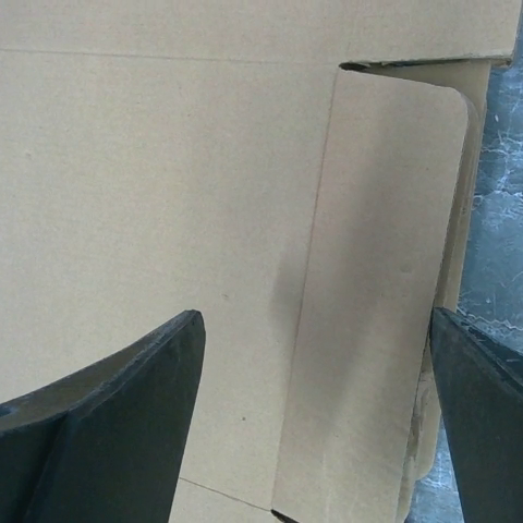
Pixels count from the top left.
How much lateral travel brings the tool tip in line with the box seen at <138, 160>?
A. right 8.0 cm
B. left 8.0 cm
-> B.
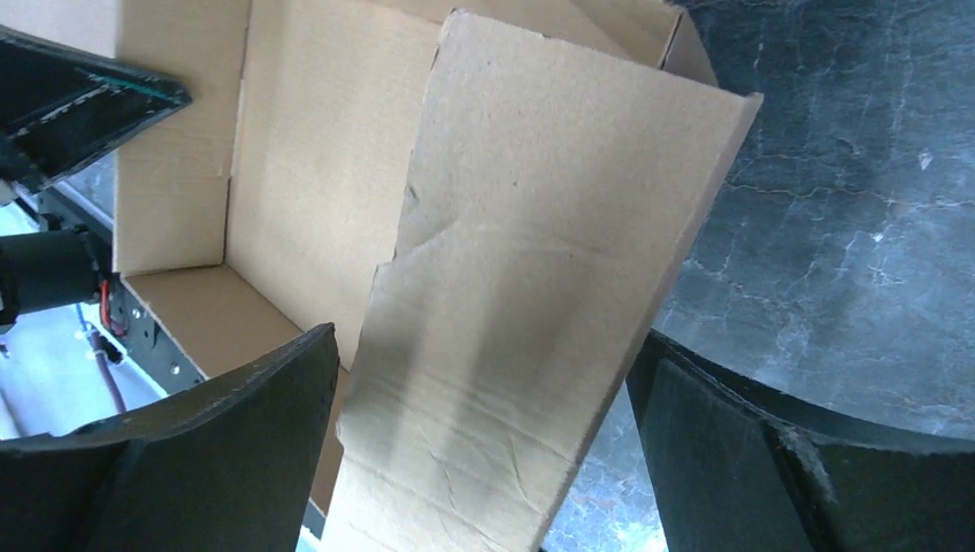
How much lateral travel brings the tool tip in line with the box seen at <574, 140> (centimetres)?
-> Right 1.9 cm.
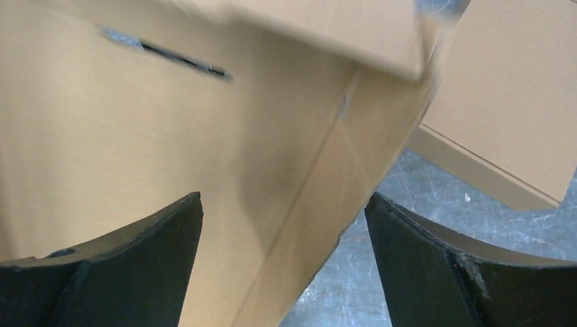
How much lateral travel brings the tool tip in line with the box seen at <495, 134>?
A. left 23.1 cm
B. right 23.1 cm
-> B.
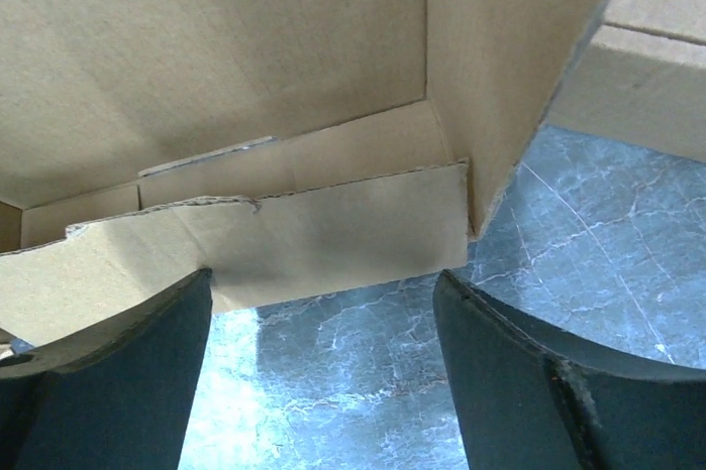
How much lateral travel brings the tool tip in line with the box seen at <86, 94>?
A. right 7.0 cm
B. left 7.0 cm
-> B.
